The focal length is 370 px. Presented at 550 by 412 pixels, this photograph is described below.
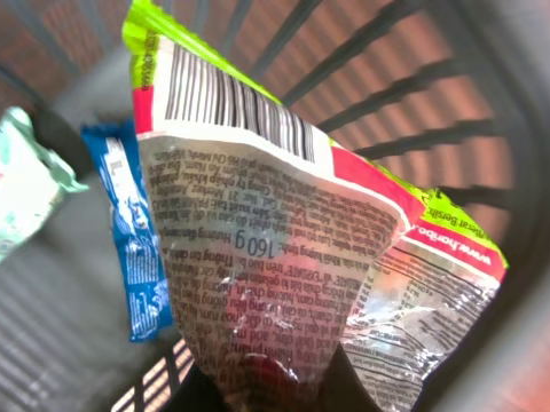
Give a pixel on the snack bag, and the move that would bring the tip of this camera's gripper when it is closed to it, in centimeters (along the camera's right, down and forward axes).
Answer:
(275, 239), offset (0.4, -2.7, -1.8)

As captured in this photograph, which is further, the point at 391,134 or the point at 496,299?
the point at 391,134

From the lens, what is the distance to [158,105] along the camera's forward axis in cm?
7.8

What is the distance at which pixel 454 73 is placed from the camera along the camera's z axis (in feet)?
0.583

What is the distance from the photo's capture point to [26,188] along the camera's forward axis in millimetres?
285

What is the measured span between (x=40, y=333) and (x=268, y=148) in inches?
13.51

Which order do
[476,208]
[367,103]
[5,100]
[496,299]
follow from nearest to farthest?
[496,299], [476,208], [367,103], [5,100]

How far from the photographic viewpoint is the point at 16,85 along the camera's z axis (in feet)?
0.871

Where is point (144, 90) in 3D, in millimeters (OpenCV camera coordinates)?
(-28, -24, 78)

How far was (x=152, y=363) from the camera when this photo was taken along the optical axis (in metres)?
0.336

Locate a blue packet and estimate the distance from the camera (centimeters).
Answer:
(132, 246), 32.2 centimeters

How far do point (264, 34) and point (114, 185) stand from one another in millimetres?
173

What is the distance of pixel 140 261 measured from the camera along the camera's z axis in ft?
1.054

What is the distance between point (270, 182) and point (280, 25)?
0.662 feet

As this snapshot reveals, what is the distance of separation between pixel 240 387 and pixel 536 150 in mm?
165

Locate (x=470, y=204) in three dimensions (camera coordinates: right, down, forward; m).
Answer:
(0.106, -0.001, 0.205)

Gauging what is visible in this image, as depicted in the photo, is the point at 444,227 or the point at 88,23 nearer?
the point at 444,227

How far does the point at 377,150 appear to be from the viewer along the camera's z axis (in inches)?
10.22

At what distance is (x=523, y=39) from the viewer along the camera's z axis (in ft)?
0.486
